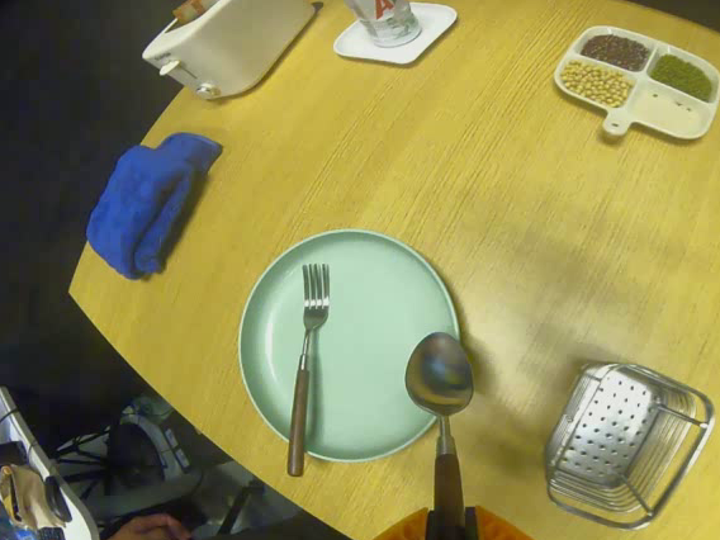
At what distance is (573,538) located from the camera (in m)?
0.23

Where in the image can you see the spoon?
(441, 384)

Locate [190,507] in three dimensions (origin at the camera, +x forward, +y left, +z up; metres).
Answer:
(1.211, 0.691, -0.929)

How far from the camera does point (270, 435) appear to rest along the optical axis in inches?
14.74

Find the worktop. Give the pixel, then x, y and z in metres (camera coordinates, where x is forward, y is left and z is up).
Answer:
(546, 221), at (0.317, -0.150, 0.051)

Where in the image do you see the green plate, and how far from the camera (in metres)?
(382, 295), 0.351 metres

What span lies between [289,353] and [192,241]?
23.4cm

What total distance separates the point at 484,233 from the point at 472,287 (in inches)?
2.11

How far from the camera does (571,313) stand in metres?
0.29

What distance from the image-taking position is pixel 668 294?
0.26 metres

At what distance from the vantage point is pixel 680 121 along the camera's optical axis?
11.05 inches

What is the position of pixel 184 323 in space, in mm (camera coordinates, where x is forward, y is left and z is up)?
(468, 213, -63)

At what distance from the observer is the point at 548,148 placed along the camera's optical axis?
0.34 meters

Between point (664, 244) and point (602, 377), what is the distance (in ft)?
0.47

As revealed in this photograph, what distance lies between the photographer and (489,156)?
0.36 m

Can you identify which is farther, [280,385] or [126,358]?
[126,358]

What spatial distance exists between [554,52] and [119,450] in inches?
65.25

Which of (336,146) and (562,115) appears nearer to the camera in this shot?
(562,115)

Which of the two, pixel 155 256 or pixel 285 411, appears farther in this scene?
pixel 155 256

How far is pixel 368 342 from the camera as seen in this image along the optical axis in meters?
0.35
